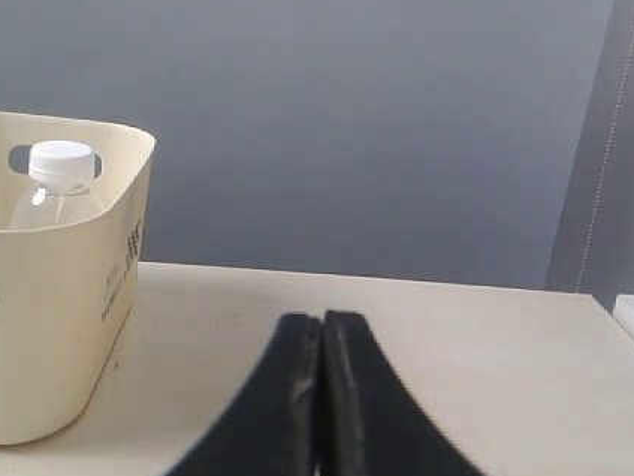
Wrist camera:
1. At what distance from the camera does the spot at (x=458, y=108) appear? No need to be exact.
About 39 in.
2. In this picture, how far from the camera is the spot at (x=612, y=90)? No need to be exact.
About 41 in.
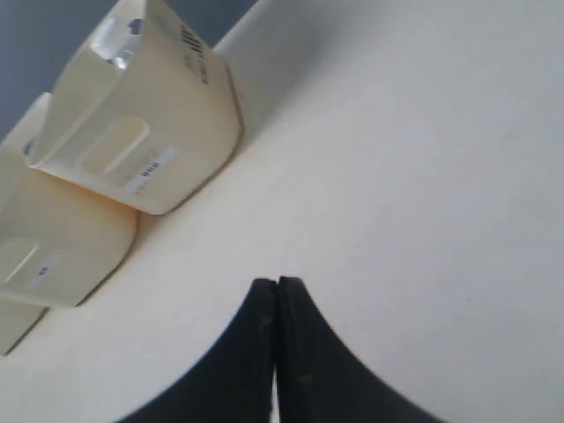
3. At what distance from the camera does the spot at (x=14, y=373) appear? No need to be exact.
About 23 in.
4. In this picture, how far from the camera is the spot at (x=115, y=226)? No need to be exact.
About 20 in.
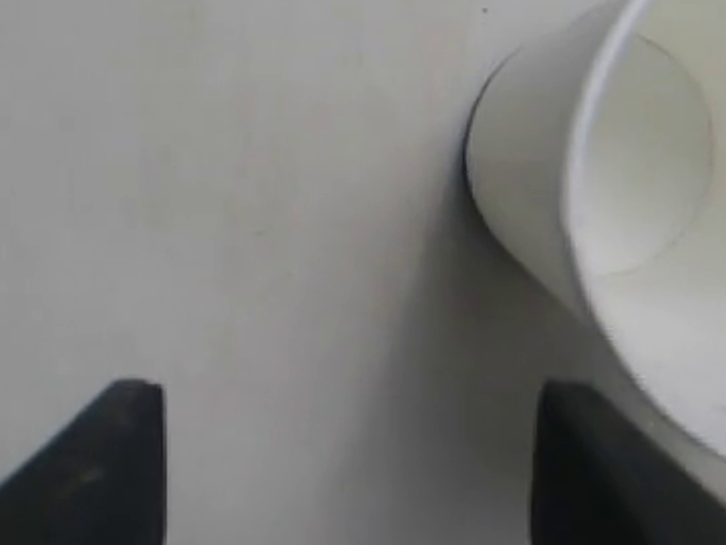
5. At what distance from the camera does the spot at (x=290, y=149) appear? No need to be exact.
About 8 in.
6. In this picture, how far from the camera is the spot at (x=566, y=214)? No need to be exact.
About 5 in.
